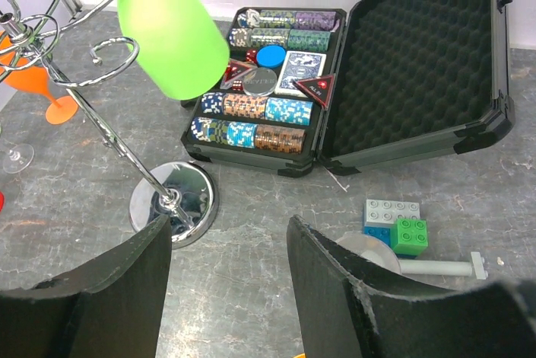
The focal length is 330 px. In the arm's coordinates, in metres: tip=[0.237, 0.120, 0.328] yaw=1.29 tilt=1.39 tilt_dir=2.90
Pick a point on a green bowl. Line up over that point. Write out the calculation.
Green bowl: pixel (174, 42)
Spot straight below the gripper: (281, 313)
Error right in the image ≈ -0.056 m
Error up in the image ≈ 0.180 m
Image right, in the arm's axes = (cos(yaw), sin(yaw)) = (cos(1.29), sin(1.29)) = (0.277, 0.961)
Image up, in the arm's axes = (-sin(yaw), cos(yaw)) = (-0.961, 0.277)
Move = error right × image right + error up × image up = -0.056 × (0.277, 0.961) + 0.180 × (-0.961, 0.277) = (-0.188, -0.004) m
Target = tip + move = (0.237, 0.120) + (-0.188, -0.004) = (0.049, 0.116) m
Distance to move = √((-0.188)² + (-0.004)²) = 0.188 m
Lined up already (within 0.02 m)? 0.188 ≥ 0.02, so no
